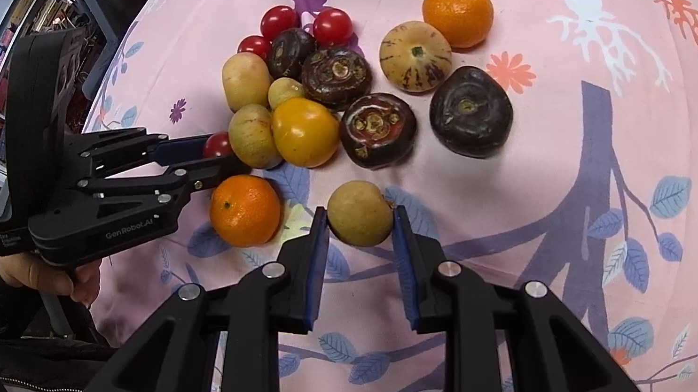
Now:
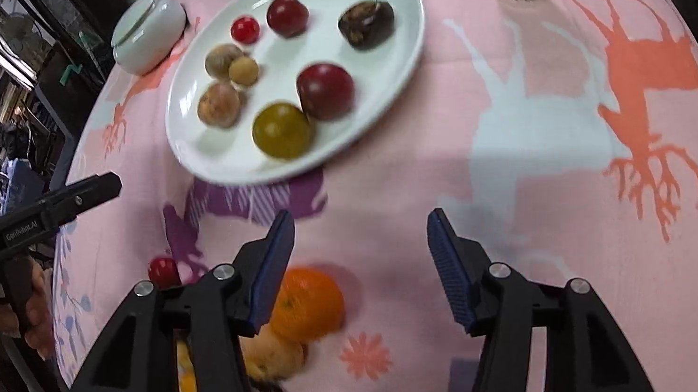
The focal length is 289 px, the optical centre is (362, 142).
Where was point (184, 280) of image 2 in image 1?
[306, 26]
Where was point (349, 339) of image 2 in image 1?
[491, 57]
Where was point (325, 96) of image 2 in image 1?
out of view
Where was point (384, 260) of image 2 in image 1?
[517, 4]
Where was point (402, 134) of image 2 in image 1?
out of view
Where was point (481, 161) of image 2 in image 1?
out of view
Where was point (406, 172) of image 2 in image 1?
out of view
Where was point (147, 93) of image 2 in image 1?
out of view
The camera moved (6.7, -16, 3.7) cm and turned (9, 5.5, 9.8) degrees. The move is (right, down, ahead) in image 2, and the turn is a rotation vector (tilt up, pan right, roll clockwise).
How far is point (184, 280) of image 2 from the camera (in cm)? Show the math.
Same point in image 1: (306, 26)
Lens distortion: too large to triangulate
Depth ≈ 18.2 cm
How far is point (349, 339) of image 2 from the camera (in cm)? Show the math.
Same point in image 1: (491, 57)
Lens distortion: too large to triangulate
Depth ≈ 14.6 cm
